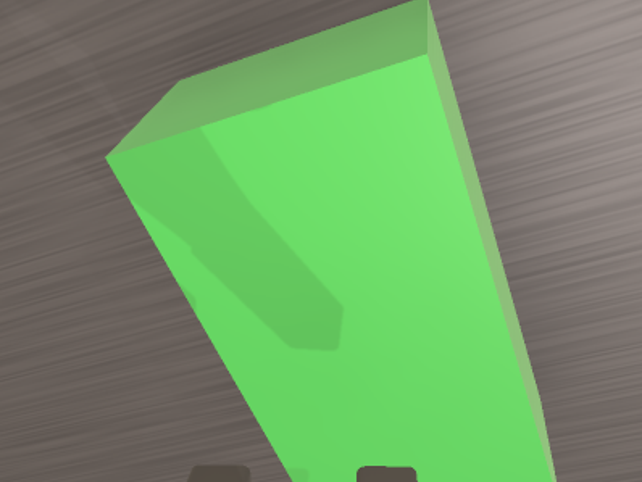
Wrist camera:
the block near (x=350, y=273) z distance from camera: 4.9 in
camera range to the spot at pixel (x=294, y=205): 4.6 in
the spot at pixel (x=12, y=63) distance from viewpoint: 6.1 in
the spot at pixel (x=36, y=153) range from camera: 6.6 in
farther one between the spot at pixel (x=318, y=239) and the spot at pixel (x=202, y=376): the spot at pixel (x=202, y=376)
